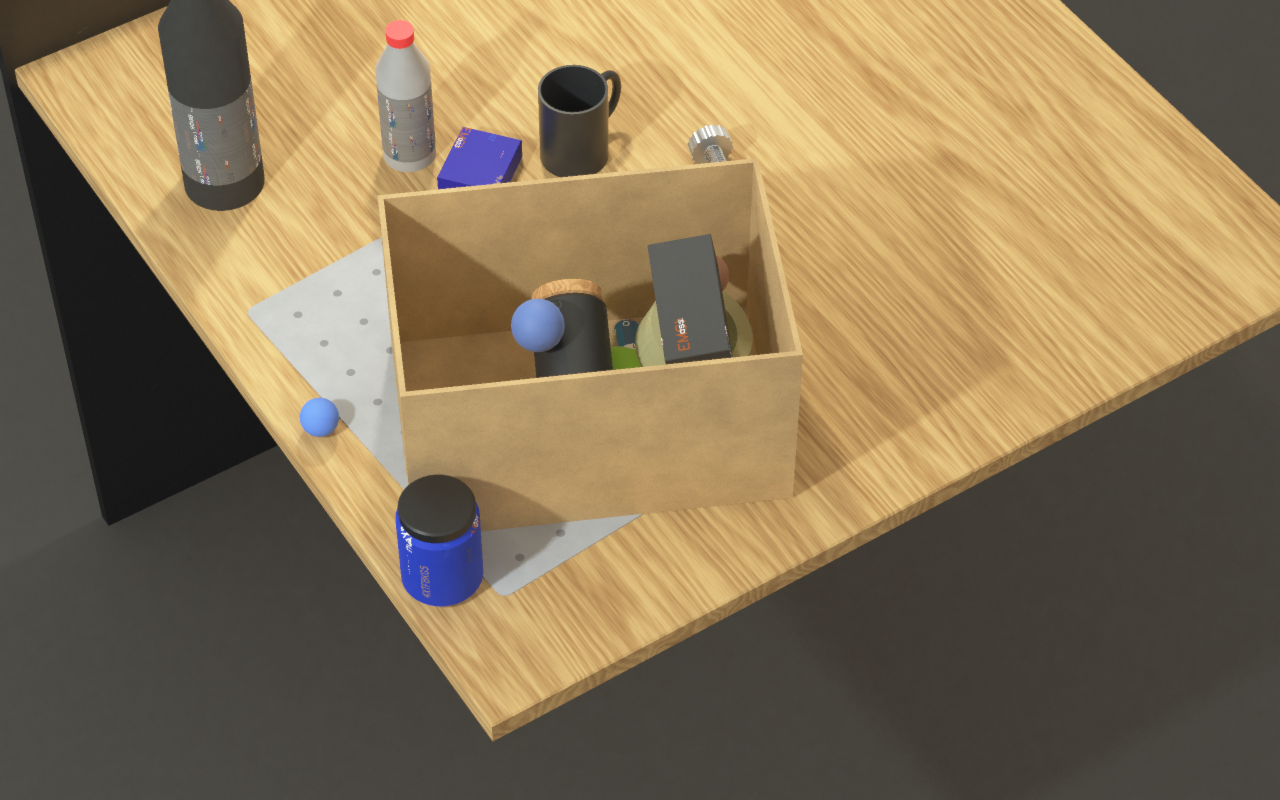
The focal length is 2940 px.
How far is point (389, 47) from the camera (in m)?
3.116
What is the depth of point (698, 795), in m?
3.714
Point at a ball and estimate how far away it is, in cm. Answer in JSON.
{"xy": [319, 417], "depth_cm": 296.3}
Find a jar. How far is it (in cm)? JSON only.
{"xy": [439, 540], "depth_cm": 277.2}
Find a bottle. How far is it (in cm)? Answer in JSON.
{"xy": [405, 101], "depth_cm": 314.6}
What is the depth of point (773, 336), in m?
2.919
